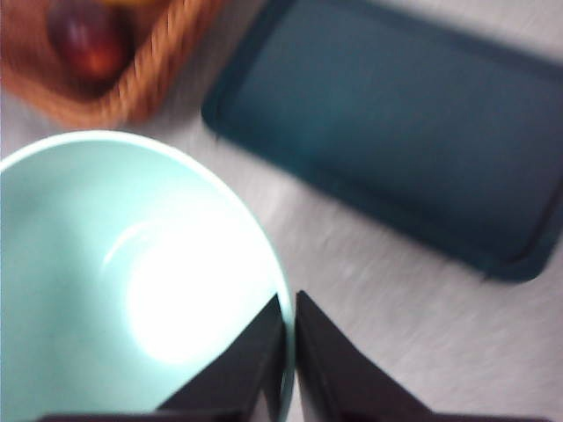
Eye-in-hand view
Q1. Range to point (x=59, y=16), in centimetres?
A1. about 28.6 centimetres

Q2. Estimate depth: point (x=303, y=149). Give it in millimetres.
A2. about 296 millimetres

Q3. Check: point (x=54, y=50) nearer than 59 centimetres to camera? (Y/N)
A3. Y

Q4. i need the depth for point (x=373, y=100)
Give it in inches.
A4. about 11.6 inches

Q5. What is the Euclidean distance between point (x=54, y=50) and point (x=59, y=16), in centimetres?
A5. about 2.5 centimetres

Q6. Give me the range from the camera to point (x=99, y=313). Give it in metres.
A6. about 0.163 metres

